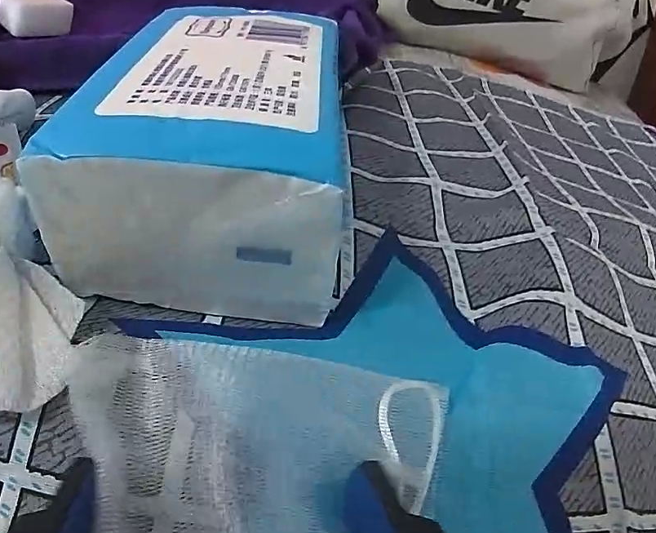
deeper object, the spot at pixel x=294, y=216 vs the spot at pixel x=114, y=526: the spot at pixel x=294, y=216
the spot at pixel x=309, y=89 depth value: 15.6 centimeters
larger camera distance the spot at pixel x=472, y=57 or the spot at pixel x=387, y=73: the spot at pixel x=472, y=57
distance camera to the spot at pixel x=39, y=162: 11.5 centimeters
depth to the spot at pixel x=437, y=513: 11.2 centimeters
